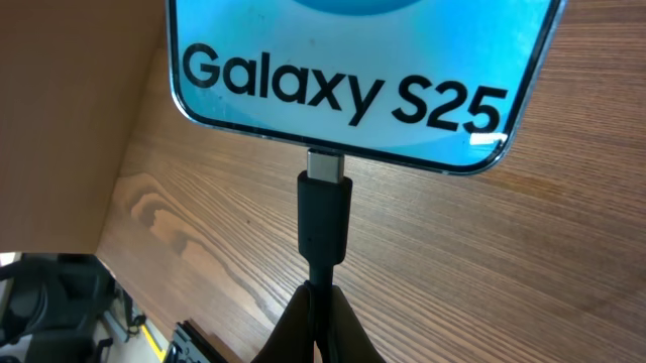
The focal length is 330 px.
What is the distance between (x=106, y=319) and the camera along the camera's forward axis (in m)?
2.27

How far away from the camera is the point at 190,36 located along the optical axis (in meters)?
0.07

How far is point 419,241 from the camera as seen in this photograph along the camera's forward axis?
0.34 meters

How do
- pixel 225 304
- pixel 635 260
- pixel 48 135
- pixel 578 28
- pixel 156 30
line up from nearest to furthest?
pixel 635 260 < pixel 578 28 < pixel 225 304 < pixel 48 135 < pixel 156 30

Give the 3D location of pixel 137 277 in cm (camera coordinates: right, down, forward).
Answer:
(-36.3, 19.4, 64.8)

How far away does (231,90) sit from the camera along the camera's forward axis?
0.07 meters

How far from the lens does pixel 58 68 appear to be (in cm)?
61.9

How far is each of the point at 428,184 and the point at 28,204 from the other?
2.510 feet

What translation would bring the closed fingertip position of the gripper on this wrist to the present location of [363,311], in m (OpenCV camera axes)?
(0.049, 0.110, 0.267)

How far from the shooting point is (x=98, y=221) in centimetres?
76.2

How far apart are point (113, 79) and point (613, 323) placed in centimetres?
86.4

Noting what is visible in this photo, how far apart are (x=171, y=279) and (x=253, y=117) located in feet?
1.98

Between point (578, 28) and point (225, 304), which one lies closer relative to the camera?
point (578, 28)

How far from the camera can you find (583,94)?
0.908 ft

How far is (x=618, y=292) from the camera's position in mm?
246

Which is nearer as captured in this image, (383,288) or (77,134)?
(383,288)

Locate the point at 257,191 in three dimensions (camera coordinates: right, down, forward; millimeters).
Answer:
(-91, 15, 486)

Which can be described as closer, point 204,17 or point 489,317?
point 204,17

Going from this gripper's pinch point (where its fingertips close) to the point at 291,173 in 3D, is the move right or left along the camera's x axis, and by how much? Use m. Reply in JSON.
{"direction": "left", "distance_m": 0.039}

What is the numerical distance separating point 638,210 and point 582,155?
0.178 ft

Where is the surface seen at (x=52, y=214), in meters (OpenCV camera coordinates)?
(-0.566, 0.071, 0.687)

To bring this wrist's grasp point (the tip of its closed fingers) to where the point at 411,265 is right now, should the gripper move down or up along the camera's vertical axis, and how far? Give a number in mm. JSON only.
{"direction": "down", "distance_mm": 53}

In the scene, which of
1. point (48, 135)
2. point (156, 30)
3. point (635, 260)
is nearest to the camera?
point (635, 260)

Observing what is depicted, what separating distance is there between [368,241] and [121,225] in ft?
1.99

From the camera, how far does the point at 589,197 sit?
0.866 feet

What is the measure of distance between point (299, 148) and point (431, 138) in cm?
39.6

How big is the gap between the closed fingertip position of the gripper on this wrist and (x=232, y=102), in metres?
0.06
